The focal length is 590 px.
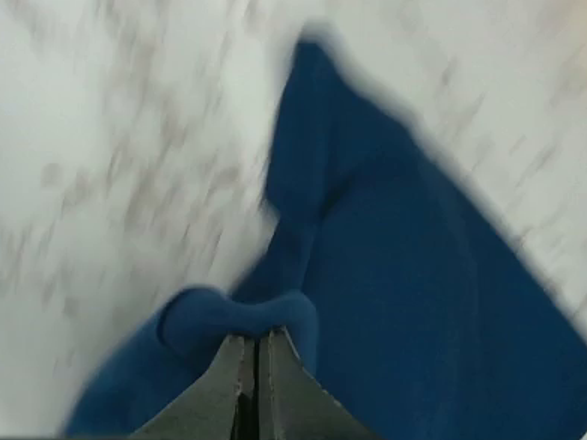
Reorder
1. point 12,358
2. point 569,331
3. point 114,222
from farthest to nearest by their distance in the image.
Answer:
point 569,331, point 114,222, point 12,358

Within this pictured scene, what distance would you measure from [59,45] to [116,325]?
0.680 feet

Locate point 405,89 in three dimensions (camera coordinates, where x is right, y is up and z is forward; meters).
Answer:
(0.099, 0.116, 0.538)

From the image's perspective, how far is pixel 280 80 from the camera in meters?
0.49

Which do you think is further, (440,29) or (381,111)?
(440,29)

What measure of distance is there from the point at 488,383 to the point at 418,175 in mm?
189

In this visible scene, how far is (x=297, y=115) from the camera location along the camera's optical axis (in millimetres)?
484

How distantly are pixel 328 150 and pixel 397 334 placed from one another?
0.16m

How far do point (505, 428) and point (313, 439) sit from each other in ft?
1.60

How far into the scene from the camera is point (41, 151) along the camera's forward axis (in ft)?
1.33

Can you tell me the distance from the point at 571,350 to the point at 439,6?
0.35m

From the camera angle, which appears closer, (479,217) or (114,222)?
(114,222)

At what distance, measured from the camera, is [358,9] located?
53.4 cm

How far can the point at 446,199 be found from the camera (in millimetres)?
522

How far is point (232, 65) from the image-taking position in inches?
18.79

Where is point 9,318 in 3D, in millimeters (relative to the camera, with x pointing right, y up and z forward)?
(-190, -65, 378)

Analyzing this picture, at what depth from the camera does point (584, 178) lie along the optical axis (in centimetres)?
60.3

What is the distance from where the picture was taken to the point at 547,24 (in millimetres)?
622

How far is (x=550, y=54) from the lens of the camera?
61.6 cm

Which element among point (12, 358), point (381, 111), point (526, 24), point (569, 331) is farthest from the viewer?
point (526, 24)

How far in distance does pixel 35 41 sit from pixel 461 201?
0.37 m

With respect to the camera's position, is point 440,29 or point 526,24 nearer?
point 440,29

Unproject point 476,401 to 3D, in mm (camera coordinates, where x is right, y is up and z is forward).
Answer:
(154, -153, 491)
